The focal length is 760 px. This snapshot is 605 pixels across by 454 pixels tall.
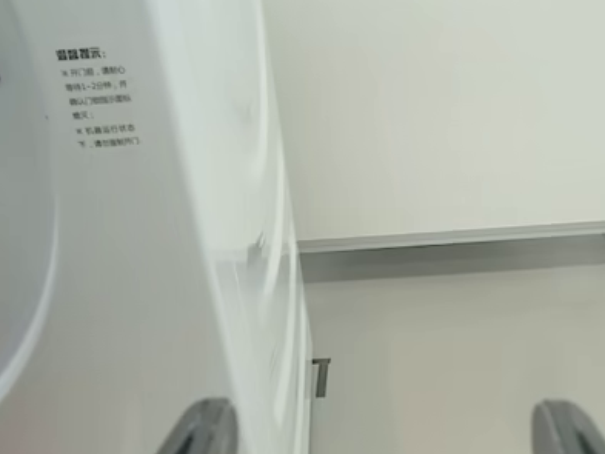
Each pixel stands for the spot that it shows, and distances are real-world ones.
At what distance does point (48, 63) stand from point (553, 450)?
32.6 centimetres

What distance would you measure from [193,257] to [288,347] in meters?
0.33

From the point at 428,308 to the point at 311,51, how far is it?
0.37 m

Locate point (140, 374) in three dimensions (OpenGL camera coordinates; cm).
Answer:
(-9.4, -8.4, -43.3)

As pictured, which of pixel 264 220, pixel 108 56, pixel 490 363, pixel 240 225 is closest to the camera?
pixel 108 56

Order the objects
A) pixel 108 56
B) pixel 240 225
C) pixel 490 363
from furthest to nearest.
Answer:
pixel 490 363 → pixel 240 225 → pixel 108 56

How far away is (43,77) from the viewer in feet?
1.23

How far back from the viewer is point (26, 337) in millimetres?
438

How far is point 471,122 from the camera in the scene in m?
1.02

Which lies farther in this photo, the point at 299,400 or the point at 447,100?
the point at 447,100

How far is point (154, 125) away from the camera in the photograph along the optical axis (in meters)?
0.38

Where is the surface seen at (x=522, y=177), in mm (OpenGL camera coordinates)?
(295, 66, -1043)

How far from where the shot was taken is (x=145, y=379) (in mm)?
434

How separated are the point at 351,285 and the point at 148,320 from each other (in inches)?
30.21

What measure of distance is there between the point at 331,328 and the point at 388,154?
0.804 ft

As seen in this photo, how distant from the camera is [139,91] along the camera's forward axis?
0.38m

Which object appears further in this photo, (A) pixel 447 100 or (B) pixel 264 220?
(A) pixel 447 100

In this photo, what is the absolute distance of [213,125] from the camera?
0.46 m

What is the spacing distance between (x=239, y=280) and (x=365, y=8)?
0.58m

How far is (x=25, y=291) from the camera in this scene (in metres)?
0.43

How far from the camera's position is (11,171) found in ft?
1.34

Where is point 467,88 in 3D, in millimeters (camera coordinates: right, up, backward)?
(207, 171, -1006)
